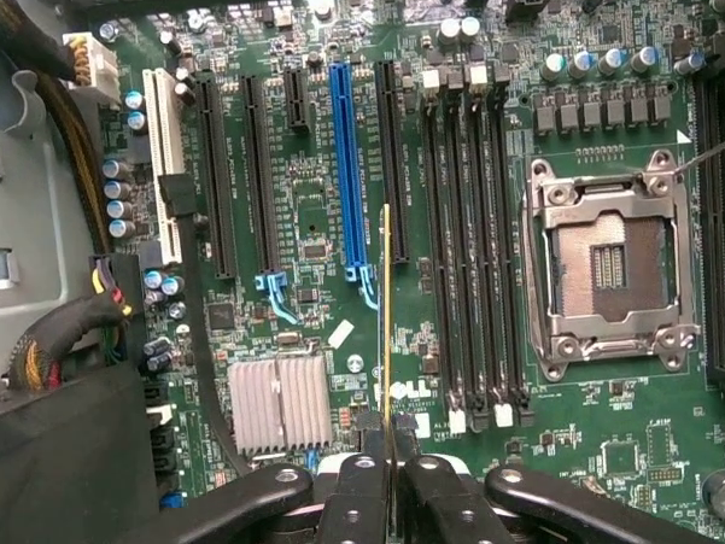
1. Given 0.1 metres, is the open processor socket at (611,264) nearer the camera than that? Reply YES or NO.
NO.
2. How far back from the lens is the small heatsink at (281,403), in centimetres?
Around 22.0 centimetres.
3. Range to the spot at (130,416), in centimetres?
Around 19.1 centimetres.
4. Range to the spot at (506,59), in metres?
Around 0.217 metres.
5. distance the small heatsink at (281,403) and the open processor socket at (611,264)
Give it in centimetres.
Around 16.5 centimetres.
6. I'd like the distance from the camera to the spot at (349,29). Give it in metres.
Around 0.219 metres.
